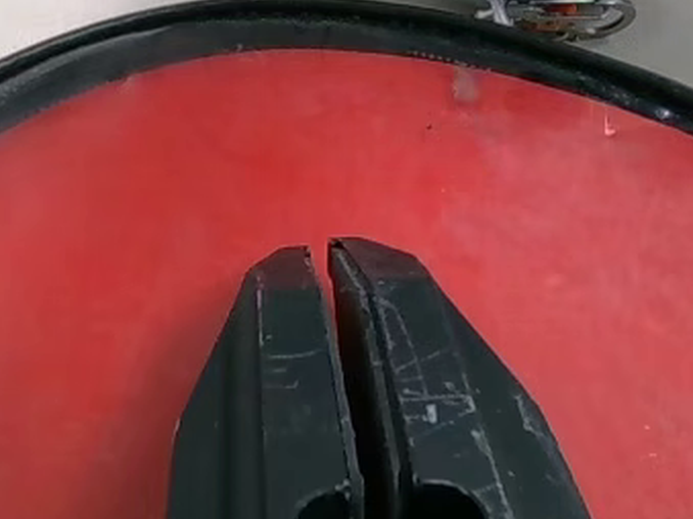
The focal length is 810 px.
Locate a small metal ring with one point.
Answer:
(559,13)

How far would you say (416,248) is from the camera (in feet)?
0.398

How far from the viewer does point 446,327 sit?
0.079 meters

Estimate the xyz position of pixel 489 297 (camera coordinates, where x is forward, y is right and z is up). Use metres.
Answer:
(0.118, 0.020, -0.005)

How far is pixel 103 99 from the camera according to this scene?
0.131m

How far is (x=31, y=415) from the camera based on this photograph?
10.1 centimetres

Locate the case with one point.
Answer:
(3,358)

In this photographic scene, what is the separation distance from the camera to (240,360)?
75 mm

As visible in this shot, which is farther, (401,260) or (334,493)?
(401,260)

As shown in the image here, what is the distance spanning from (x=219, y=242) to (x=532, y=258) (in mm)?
46

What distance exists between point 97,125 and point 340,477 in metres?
0.085

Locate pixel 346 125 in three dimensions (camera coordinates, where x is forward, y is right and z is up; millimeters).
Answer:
(133, 0, 22)

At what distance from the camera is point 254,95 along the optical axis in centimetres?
13.4

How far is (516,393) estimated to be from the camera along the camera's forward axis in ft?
0.241

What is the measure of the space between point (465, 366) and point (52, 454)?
2.14 inches

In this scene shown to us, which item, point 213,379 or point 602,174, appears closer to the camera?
point 213,379

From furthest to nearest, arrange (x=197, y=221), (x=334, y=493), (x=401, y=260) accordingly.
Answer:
(x=197, y=221) → (x=401, y=260) → (x=334, y=493)

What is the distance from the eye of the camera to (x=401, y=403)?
0.227 ft

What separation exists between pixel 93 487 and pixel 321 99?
72 mm
